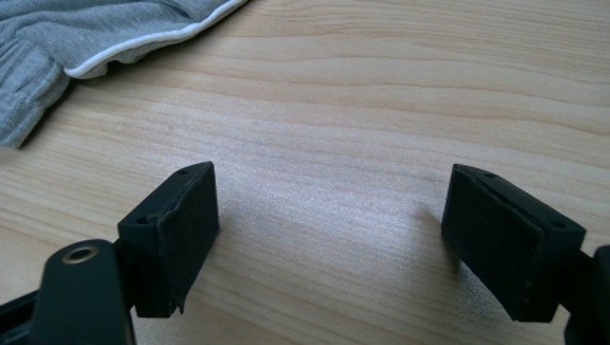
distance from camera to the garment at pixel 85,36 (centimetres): 12.3
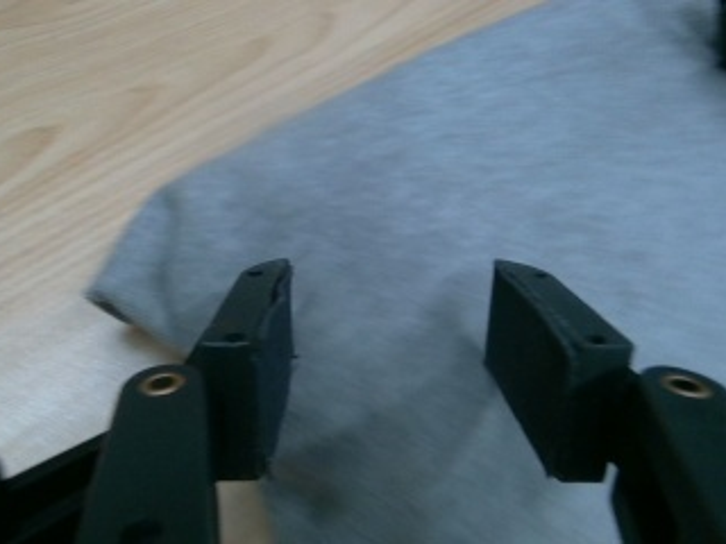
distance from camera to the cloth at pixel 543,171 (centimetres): 16.1
